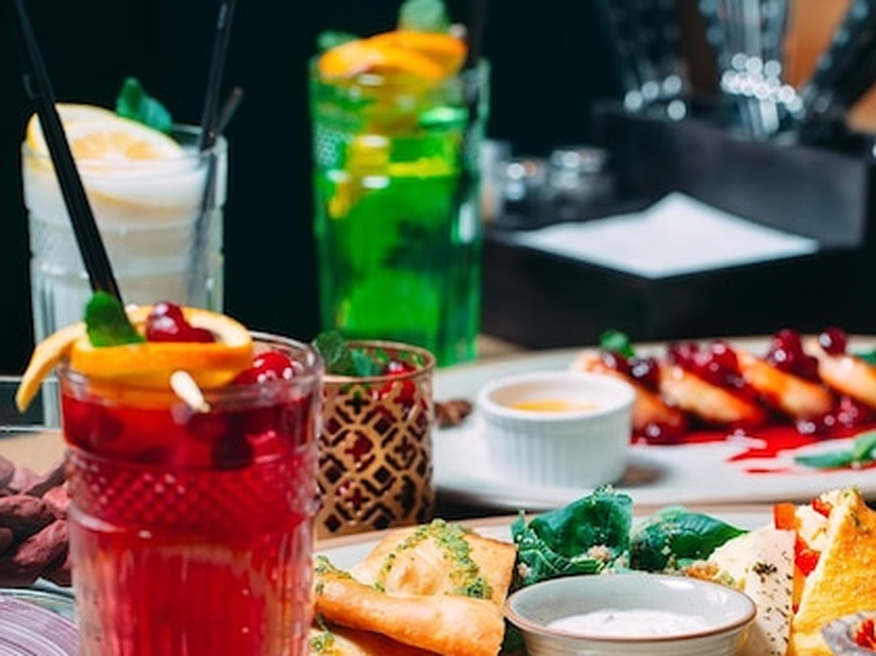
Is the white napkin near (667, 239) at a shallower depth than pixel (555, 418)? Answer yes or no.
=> no
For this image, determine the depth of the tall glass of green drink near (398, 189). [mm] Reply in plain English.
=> From the viewpoint of this photo, the tall glass of green drink near (398, 189) is 1412 millimeters away.
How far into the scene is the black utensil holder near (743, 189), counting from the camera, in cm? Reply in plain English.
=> The camera sees the black utensil holder near (743, 189) at a depth of 165.6 centimeters.
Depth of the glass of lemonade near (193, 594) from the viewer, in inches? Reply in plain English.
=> From the viewpoint of this photo, the glass of lemonade near (193, 594) is 36.6 inches away.
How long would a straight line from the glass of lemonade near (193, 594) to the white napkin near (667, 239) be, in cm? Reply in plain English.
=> The vector from the glass of lemonade near (193, 594) to the white napkin near (667, 239) has a length of 66.9 centimeters.
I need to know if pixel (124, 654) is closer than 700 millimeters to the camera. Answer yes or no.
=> no
